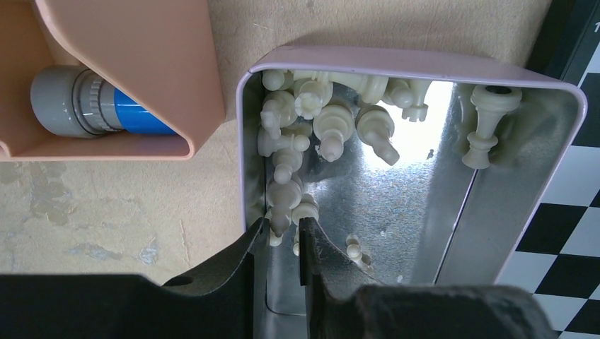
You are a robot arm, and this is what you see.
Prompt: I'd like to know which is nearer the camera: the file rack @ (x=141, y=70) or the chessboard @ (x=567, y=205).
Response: file rack

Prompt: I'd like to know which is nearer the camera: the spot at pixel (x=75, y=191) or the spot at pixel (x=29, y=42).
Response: spot at pixel (x=29, y=42)

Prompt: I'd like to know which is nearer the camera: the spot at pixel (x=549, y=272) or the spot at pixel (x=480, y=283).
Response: spot at pixel (x=480, y=283)

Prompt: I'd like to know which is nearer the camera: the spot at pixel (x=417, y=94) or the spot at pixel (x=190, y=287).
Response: spot at pixel (x=190, y=287)

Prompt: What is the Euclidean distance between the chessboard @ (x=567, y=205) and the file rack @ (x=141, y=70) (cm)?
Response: 19.6

